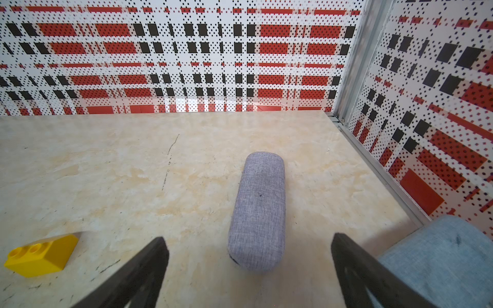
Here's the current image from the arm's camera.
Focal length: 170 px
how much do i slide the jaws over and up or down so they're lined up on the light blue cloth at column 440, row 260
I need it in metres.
right 0.177 metres, down 0.068 metres
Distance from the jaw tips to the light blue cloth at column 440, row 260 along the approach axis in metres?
0.039 metres
